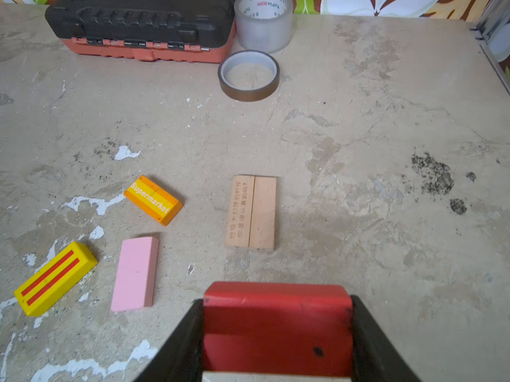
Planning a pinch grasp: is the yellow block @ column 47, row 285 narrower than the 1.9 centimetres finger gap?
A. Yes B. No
B. No
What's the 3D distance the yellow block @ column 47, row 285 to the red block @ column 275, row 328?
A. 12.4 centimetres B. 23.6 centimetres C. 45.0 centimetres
B. 23.6 centimetres
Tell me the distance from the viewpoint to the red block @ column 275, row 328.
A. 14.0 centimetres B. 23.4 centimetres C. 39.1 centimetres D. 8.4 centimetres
D. 8.4 centimetres
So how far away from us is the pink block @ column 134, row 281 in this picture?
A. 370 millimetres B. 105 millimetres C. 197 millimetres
C. 197 millimetres
